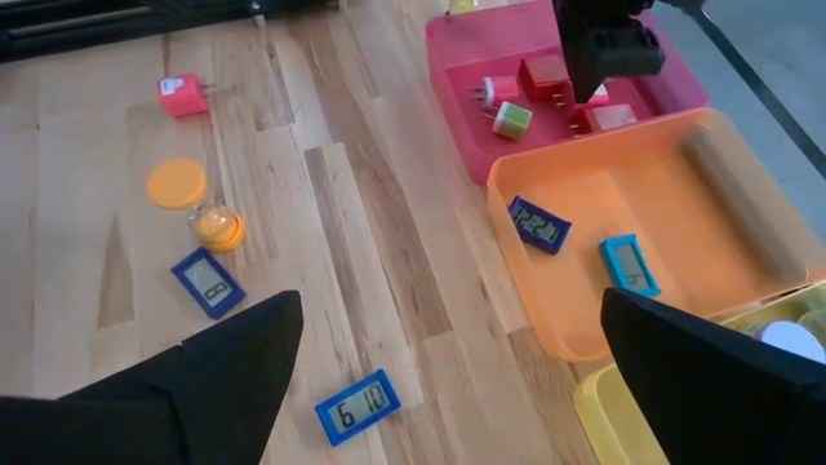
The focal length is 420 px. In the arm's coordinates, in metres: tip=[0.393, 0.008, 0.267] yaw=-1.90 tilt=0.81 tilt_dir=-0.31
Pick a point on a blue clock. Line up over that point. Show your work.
Blue clock: at (365, 402)
Going straight down, the gripper lands at: (438, 395)
Error right in the image ≈ -0.059 m
Error up in the image ≈ -0.006 m
Image right, in the arm's axes = (cos(yaw), sin(yaw)) = (cos(-1.90), sin(-1.90)) = (-0.323, -0.946)
Image up, in the arm's axes = (-sin(yaw), cos(yaw)) = (0.946, -0.323)
Move = error right × image right + error up × image up = -0.059 × (-0.323, -0.946) + (-0.006) × (0.946, -0.323) = (0.013, 0.058) m
Target = tip + move = (0.393, 0.008) + (0.013, 0.058) = (0.406, 0.066) m
Length of the move = √(0.013² + 0.058²) = 0.059 m
Lined up already (within 0.02 m)? 0.059 ≥ 0.02, so no
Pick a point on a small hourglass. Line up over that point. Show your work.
Small hourglass: at (176, 181)
Going straight down, the gripper lands at: (438, 395)
Error right in the image ≈ -0.202 m
Error up in the image ≈ 0.143 m
Image right, in the arm's axes = (cos(yaw), sin(yaw)) = (cos(-1.90), sin(-1.90)) = (-0.323, -0.946)
Image up, in the arm's axes = (-sin(yaw), cos(yaw)) = (0.946, -0.323)
Move = error right × image right + error up × image up = -0.202 × (-0.323, -0.946) + 0.143 × (0.946, -0.323) = (0.201, 0.145) m
Target = tip + move = (0.393, 0.008) + (0.201, 0.145) = (0.594, 0.153) m
Length of the move = √(0.201² + 0.145²) = 0.248 m
Lined up already (within 0.02 m)? 0.248 ≥ 0.02, so no
